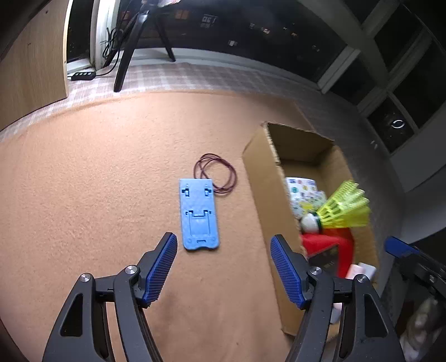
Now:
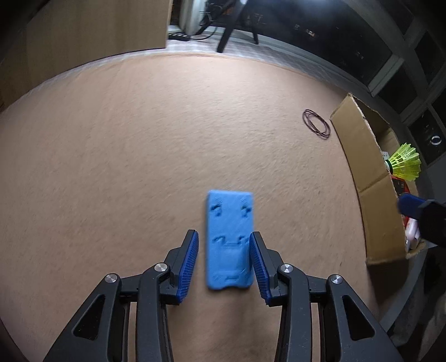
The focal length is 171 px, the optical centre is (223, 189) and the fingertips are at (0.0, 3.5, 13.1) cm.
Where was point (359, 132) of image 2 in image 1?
[270, 183]
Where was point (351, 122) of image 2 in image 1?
[263, 166]
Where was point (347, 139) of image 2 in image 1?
[257, 188]
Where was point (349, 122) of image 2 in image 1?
[260, 166]
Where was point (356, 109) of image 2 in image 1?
[268, 147]
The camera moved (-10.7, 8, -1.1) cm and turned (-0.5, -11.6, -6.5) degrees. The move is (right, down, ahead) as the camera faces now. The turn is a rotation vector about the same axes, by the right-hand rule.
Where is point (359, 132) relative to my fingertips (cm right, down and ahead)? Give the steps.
In image 1: (270, 183)
Lens distortion: too large to triangulate
Depth by eye: about 17.9 cm
Right of the camera: about 19.7 cm
Down from the camera: about -8.2 cm
Offset = (right, down, depth) - fingertips = (19.7, -8.2, 17.9) - (0.0, 3.5, 13.1) = (19.7, -11.7, 4.8) cm
Is that point where the fingertips would close? no
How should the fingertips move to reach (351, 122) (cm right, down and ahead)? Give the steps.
In image 1: (263, 166)
Lens distortion: too large to triangulate
Depth by eye: about 19.2 cm
Right of the camera: about 19.8 cm
Down from the camera: about -10.4 cm
Offset = (right, down, depth) - fingertips = (19.8, -10.4, 19.2) - (0.0, 3.5, 13.1) = (19.8, -13.9, 6.1) cm
Is that point where the fingertips would close? no
